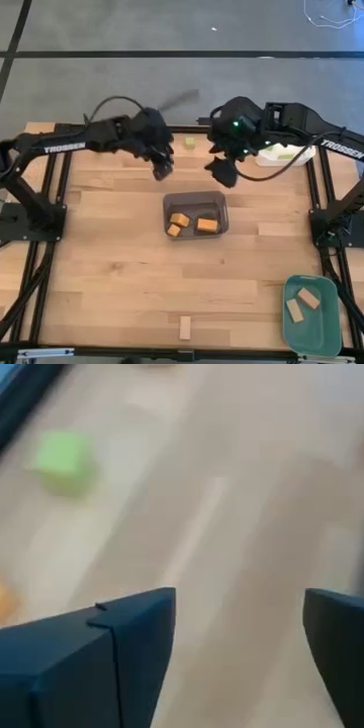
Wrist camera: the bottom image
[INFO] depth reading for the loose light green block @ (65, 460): 26 centimetres
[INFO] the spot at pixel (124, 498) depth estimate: 29 centimetres
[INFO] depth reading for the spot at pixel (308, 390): 32 centimetres
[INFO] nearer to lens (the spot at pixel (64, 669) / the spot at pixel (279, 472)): The spot at pixel (64, 669)
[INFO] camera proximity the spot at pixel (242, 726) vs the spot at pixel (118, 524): The spot at pixel (242, 726)
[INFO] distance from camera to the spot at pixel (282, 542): 28 centimetres
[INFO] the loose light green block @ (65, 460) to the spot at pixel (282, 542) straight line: 17 centimetres
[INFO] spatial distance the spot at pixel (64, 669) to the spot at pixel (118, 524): 24 centimetres
